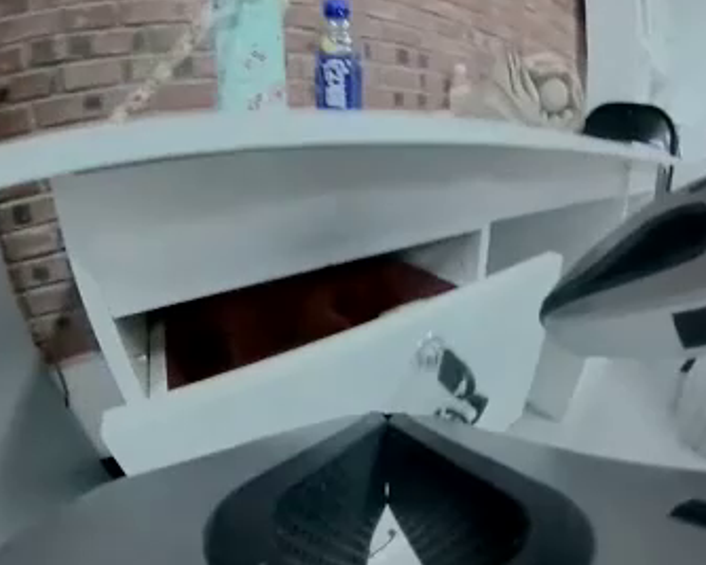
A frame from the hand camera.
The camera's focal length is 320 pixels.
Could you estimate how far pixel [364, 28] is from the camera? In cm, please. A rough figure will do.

Approx. 67 centimetres

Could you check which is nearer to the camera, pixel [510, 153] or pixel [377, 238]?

Pixel [377, 238]

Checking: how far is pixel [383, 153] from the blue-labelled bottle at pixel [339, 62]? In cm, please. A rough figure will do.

Approx. 30 centimetres

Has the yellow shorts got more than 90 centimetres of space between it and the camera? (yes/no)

Not in the image

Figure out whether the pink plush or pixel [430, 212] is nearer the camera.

Not in frame

